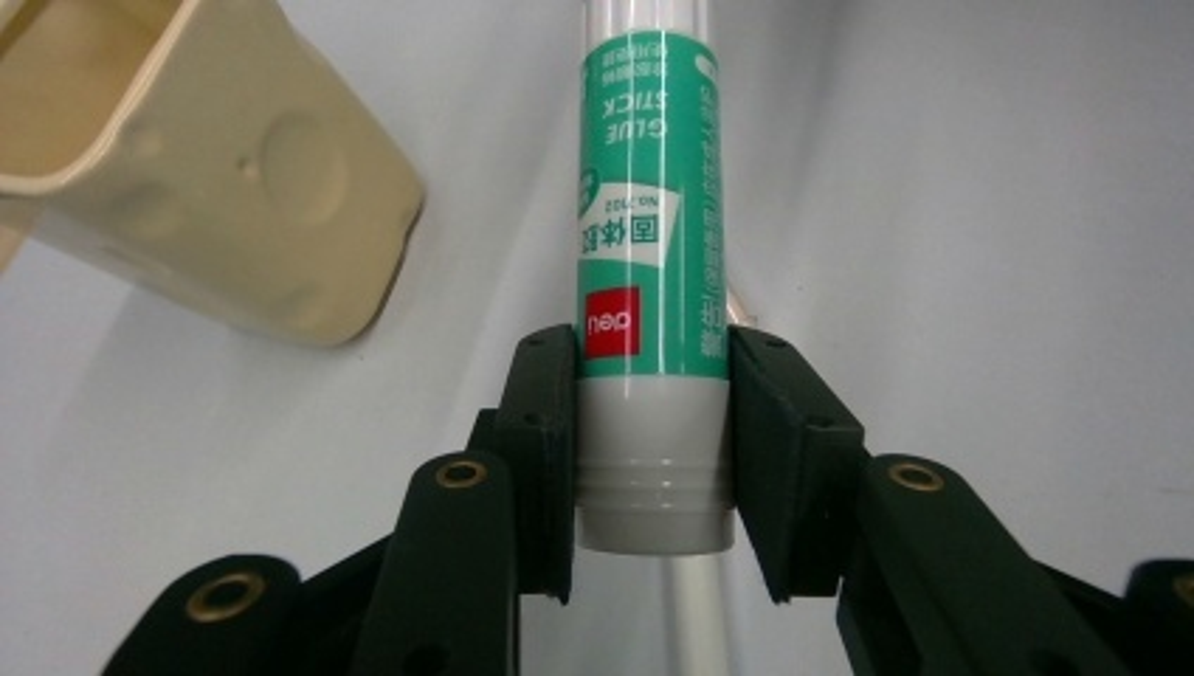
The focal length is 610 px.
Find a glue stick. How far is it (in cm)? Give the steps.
Pixel: (651, 387)
Edge pixels: (578, 277), (722, 277)
Span in pixels = 722 - 578 = 144 px
Real span ≈ 2.0 cm
Depth = focal length × real span / span in pixels = 610 × 2.0 / 144 = 8.5 cm
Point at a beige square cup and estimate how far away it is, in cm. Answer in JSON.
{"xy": [187, 133], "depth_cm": 14.8}
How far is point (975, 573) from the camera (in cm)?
5.4
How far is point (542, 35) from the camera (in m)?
0.268
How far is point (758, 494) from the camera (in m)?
0.079
